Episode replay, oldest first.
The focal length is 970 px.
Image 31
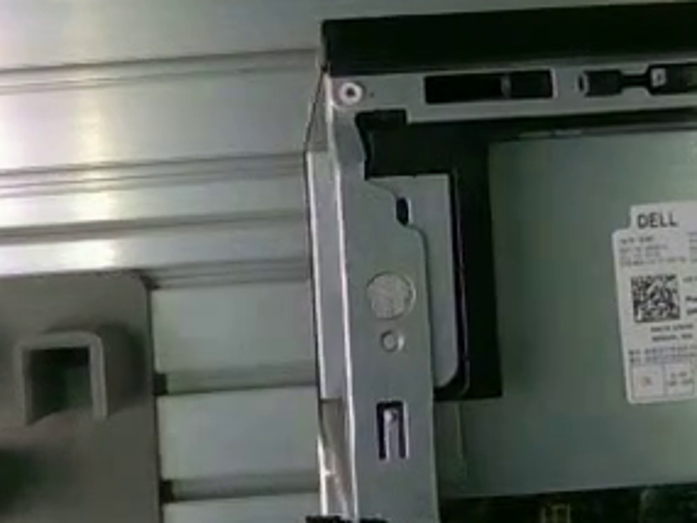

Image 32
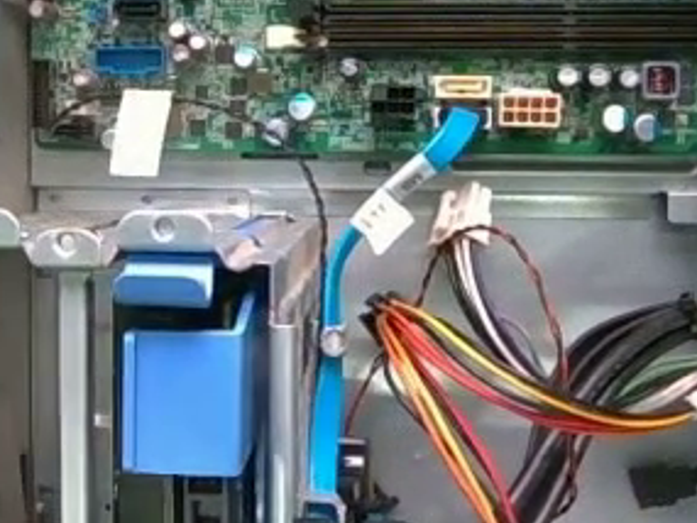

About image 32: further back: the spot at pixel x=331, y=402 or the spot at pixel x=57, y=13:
The spot at pixel x=57, y=13.
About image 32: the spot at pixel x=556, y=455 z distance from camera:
271mm.
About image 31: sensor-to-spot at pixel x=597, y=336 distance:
213mm.
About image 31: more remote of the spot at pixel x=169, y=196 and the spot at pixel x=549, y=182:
The spot at pixel x=169, y=196.
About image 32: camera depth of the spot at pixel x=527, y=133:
305mm.
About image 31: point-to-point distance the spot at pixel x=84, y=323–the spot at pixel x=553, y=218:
207mm.
